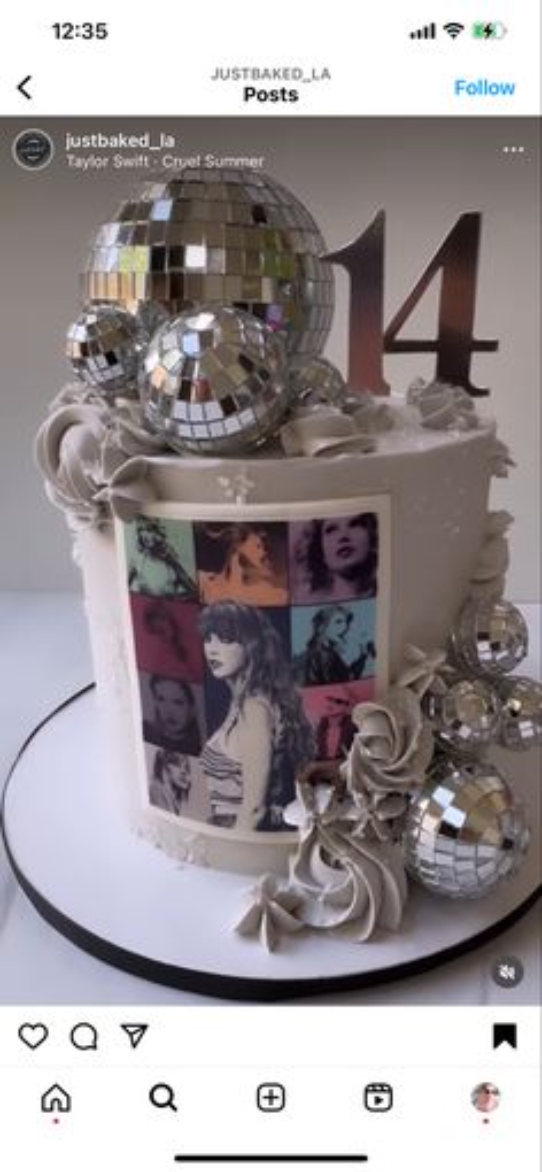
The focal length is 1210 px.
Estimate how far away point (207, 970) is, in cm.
43.8
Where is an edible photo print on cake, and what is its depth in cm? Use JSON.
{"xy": [249, 656], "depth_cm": 46.1}
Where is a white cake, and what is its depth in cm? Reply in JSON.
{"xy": [258, 497], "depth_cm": 43.8}
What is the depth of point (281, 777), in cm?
47.7
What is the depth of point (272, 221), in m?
0.48
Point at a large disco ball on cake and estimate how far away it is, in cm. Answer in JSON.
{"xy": [219, 253], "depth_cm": 46.6}
